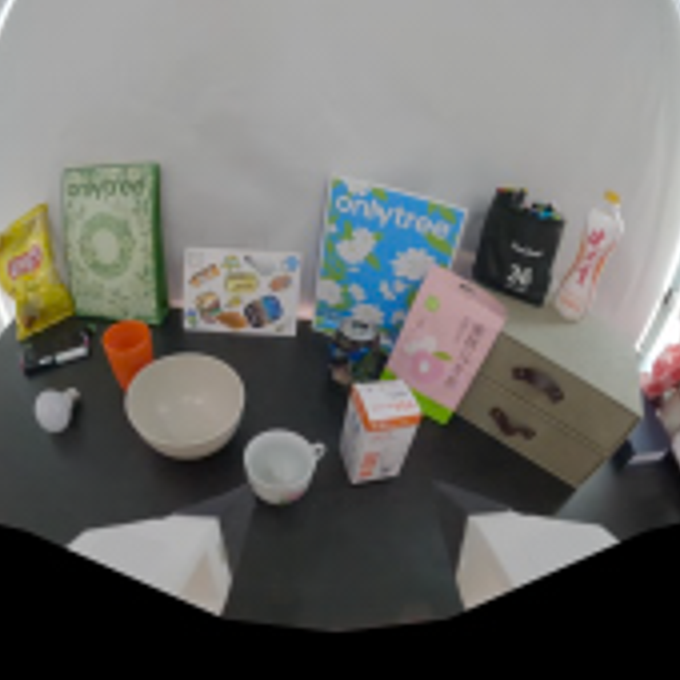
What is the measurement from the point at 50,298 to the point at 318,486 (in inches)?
23.15

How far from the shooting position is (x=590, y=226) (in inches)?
15.86

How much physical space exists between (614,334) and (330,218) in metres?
0.546

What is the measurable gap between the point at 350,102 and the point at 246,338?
424 millimetres

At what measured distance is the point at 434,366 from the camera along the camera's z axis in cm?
49.8

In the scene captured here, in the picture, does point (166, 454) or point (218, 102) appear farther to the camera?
point (218, 102)

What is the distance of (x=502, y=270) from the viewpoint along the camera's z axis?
501mm

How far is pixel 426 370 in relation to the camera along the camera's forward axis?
0.506 metres

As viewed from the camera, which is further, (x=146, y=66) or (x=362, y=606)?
(x=146, y=66)

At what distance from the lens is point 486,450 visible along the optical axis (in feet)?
1.555

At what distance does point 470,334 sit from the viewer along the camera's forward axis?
456 millimetres

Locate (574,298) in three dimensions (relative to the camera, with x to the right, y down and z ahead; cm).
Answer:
(37.9, -6.2, 47.2)

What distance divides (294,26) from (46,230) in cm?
56.9

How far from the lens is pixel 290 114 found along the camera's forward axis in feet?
1.399

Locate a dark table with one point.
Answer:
(10, 438)

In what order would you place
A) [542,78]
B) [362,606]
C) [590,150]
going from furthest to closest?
[590,150]
[542,78]
[362,606]

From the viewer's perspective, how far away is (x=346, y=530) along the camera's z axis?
355 mm

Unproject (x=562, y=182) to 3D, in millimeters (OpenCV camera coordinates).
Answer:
(414, -285, 500)

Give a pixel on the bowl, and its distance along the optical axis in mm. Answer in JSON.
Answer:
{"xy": [186, 402], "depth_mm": 451}
